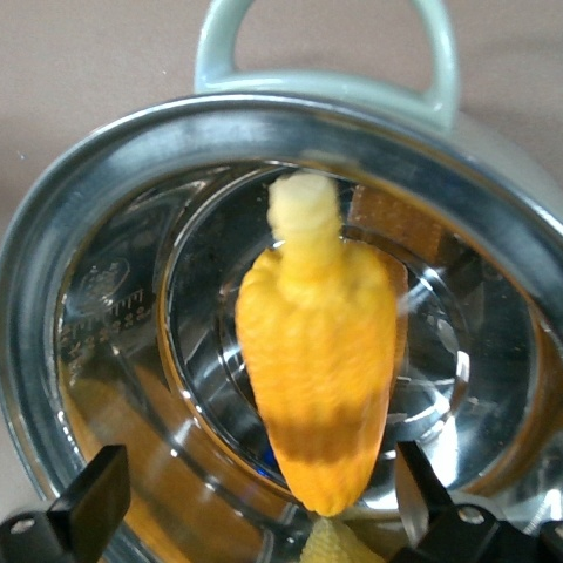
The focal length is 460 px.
**Question:** In image terms, is the pot at [531, 384] left of the end effector? Return a boolean.
**Answer:** False

**Question:** What is the fingertip distance to the corn at [316, 305]? [cm]
**Answer:** 5.5 cm

**Question:** Along the approach vector, what's the offset from the TCP to the pot at [531, 384]? [cm]
**Answer:** 6.2 cm

